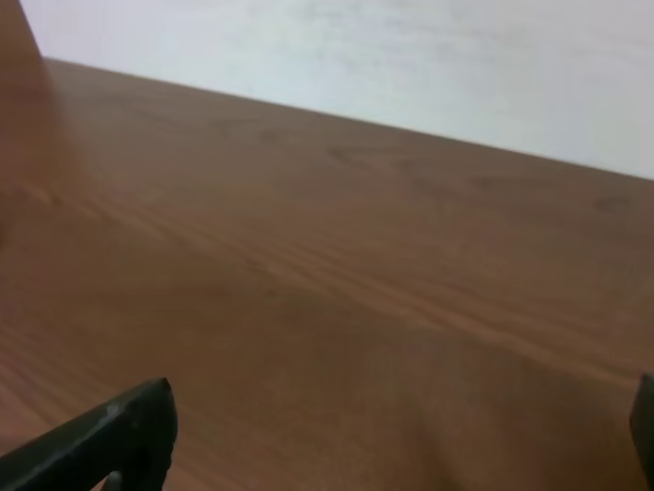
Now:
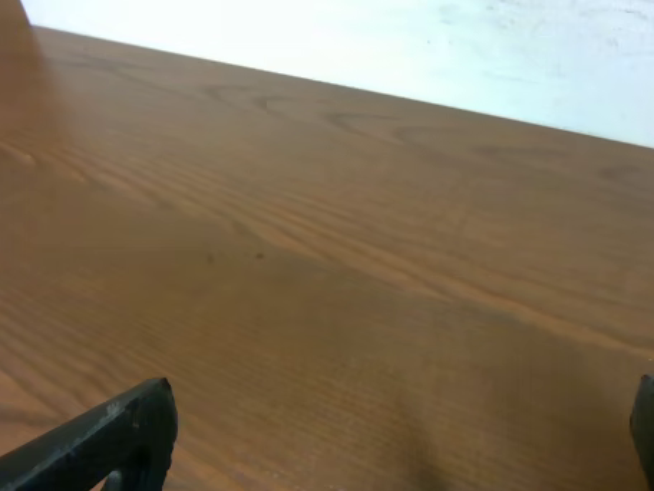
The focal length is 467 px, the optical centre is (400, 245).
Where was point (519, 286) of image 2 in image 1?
[516, 318]
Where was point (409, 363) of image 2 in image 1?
[412, 396]
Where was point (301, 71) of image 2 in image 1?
[306, 104]
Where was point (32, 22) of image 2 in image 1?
[43, 54]
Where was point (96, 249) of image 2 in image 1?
[113, 285]
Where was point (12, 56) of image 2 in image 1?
[28, 92]
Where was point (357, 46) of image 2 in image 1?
[360, 81]
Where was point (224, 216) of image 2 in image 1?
[234, 251]
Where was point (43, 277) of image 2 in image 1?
[64, 314]
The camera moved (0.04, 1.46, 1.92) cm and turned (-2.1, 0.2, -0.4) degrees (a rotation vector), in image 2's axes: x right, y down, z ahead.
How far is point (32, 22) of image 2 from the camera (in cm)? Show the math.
In image 1: (43, 54)
Lens distortion: small
Without the rotation = (43, 54) rotated by (2.1, -0.2, 0.4) degrees = (36, 31)
Shift in y = 31 - 22 = 9 px, too small to triangulate
Depth by eye ~ 86.5 cm
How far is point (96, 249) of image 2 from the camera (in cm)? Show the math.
In image 1: (113, 285)
Lens distortion: small
Without the rotation = (113, 285) rotated by (2.1, -0.2, 0.4) degrees = (111, 266)
Shift in y = 266 - 249 = 17 px
Pixels from centre = 266 - 245 = 21 px
Depth = (focal length * move down - pixels from centre * move ahead) / shift = (467 * 1.46 - 21 * 1.92) / 17 = (681.82 - 40.32) / 17 = 641.5 / 17 = 37.7 cm
